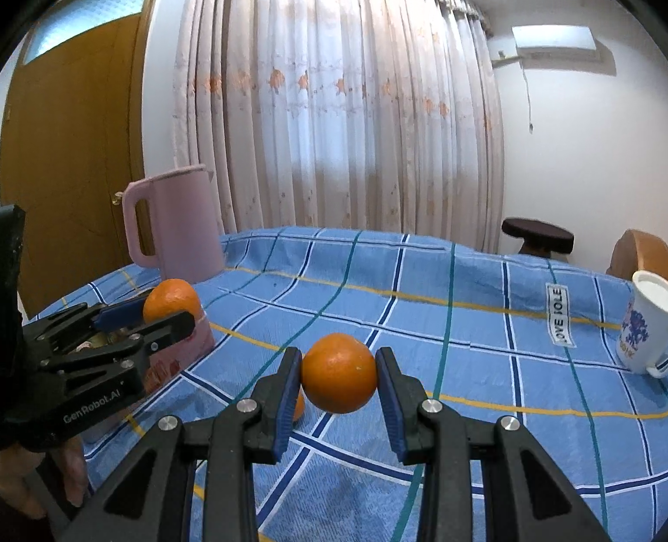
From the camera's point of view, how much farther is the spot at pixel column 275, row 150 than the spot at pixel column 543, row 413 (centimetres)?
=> 90.8 cm
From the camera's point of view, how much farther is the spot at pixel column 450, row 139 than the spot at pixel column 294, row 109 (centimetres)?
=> 51.9 cm
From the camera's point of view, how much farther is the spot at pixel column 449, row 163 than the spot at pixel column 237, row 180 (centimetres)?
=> 59.0 cm
